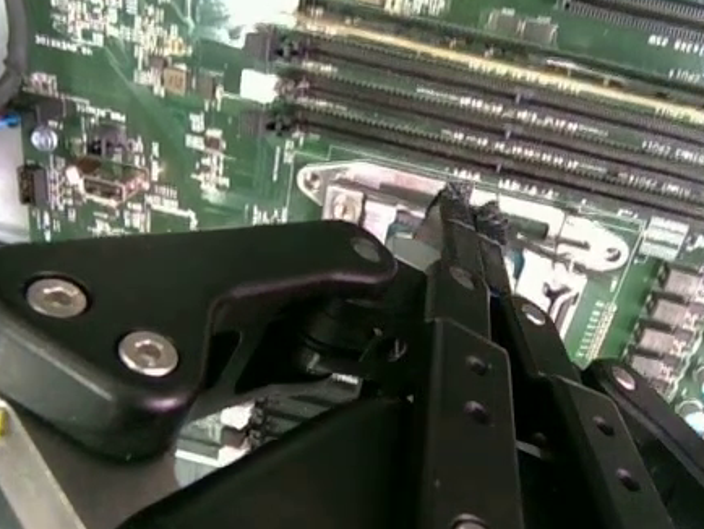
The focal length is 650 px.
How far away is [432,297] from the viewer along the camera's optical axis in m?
0.108

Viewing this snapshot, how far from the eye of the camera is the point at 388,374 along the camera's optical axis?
0.336ft

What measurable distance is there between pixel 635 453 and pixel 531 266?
0.355 feet

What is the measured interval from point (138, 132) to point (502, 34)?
0.373ft

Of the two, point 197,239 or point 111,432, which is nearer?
point 111,432

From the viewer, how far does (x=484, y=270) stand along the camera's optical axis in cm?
13.1

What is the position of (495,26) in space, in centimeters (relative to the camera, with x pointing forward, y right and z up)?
(17.0, 3.8, 6.3)

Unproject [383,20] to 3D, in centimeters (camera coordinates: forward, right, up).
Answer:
(17.5, 0.9, 6.6)

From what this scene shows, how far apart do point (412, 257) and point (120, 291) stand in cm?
6.4

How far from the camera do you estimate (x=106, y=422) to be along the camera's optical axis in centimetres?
6.9

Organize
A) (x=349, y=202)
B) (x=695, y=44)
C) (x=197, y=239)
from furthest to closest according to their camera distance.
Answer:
(x=349, y=202), (x=695, y=44), (x=197, y=239)

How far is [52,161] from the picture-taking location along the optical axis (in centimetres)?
21.8

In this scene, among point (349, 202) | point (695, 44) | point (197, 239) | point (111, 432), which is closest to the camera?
point (111, 432)

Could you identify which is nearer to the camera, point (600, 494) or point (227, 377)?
point (600, 494)

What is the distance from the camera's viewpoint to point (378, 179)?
19.4cm

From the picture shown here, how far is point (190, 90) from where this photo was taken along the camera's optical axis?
197 mm

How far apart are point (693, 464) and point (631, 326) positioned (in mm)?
108

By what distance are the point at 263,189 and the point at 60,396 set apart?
141 mm

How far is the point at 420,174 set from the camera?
19.0 centimetres

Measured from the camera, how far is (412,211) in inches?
7.57

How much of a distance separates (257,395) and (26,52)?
0.472 feet

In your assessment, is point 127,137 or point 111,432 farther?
point 127,137

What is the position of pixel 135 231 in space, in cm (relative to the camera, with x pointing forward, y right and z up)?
(22.3, -7.2, 1.1)
